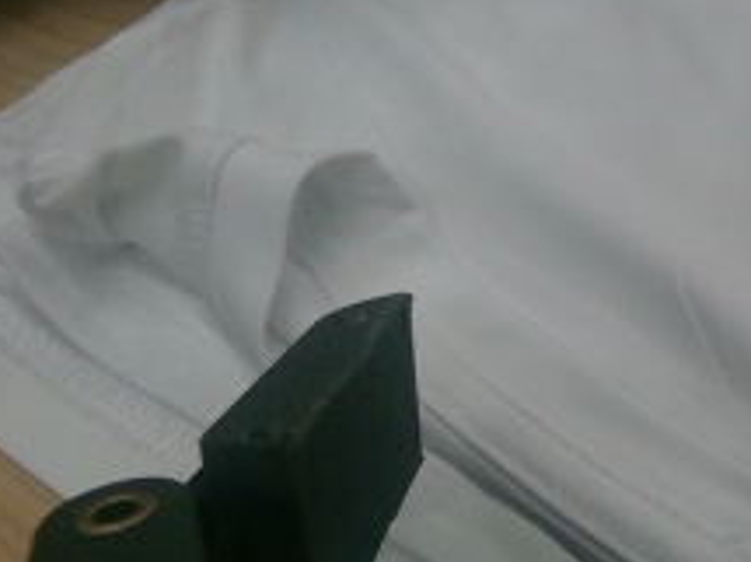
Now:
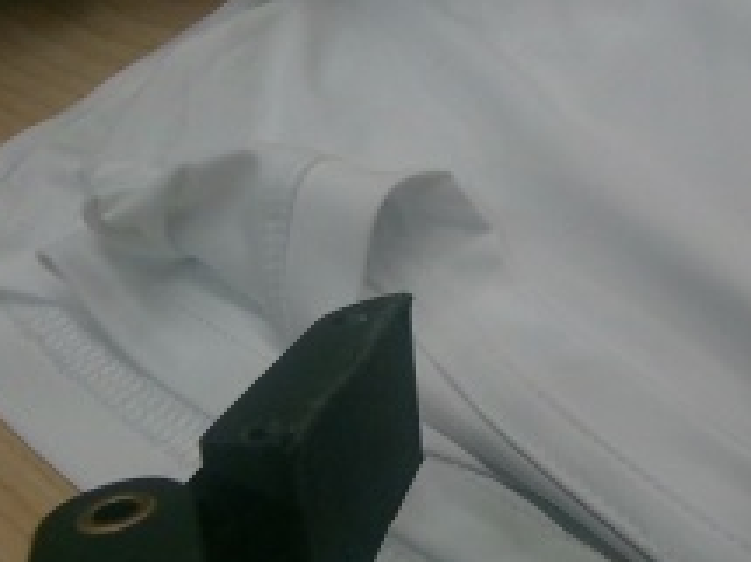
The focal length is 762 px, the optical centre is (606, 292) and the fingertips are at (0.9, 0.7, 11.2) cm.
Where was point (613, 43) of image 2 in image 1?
[543, 29]
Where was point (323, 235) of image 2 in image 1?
[245, 214]
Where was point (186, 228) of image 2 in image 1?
[121, 213]
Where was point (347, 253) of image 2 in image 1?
[269, 231]
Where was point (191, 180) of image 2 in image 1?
[119, 164]
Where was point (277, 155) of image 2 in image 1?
[200, 138]
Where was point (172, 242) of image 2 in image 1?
[109, 227]
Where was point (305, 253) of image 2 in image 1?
[229, 232]
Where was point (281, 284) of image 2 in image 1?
[208, 263]
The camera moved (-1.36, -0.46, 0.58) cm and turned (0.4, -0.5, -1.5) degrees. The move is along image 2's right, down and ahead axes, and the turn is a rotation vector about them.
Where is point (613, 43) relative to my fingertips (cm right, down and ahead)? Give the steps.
In image 1: (543, 29)
Lens distortion: small
Without the rotation = (543, 29) rotated by (-0.4, 0.5, 1.5) degrees = (557, 34)
Shift in x = 557 - 613 = -56 px
Pixels from centre = 557 - 606 = -49 px
Depth = (focal length * move right - pixels from centre * move ahead) / shift = (762 * (-1.36) - (-49) * 0.58) / (-56) = (-1036.32 - (-28.42)) / (-56) = -1007.9 / (-56) = 18.0 cm
Right of the camera = (x - centre x) * depth / focal length = (613 - 606) * 18.0 / 762 = 0.2 cm
Down from the camera = (y - centre y) * depth / focal length = (43 - 292) * 18.0 / 762 = -5.9 cm
Offset = (right, down, depth) - fingertips = (0.2, -5.9, 18.0) - (0.9, 0.7, 11.2) = (-0.7, -6.6, 6.8) cm
Would the fingertips close on that exact spot? no
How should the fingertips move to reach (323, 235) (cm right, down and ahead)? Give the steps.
In image 1: (245, 214)
Lens distortion: small
Without the rotation = (245, 214) rotated by (-0.4, 0.5, 1.5) degrees = (255, 210)
Shift in x = 255 - 323 = -68 px
Pixels from centre = 255 - 606 = -351 px
Depth = (focal length * move right - pixels from centre * move ahead) / shift = (762 * (-1.36) - (-351) * 0.58) / (-68) = (-1036.32 - (-203.58)) / (-68) = -832.74 / (-68) = 12.2 cm
Right of the camera = (x - centre x) * depth / focal length = (323 - 606) * 12.2 / 762 = -4.5 cm
Down from the camera = (y - centre y) * depth / focal length = (235 - 292) * 12.2 / 762 = -0.9 cm
Offset = (right, down, depth) - fingertips = (-4.5, -0.9, 12.2) - (0.9, 0.7, 11.2) = (-5.4, -1.6, 1.0) cm
Would the fingertips close on that exact spot? no
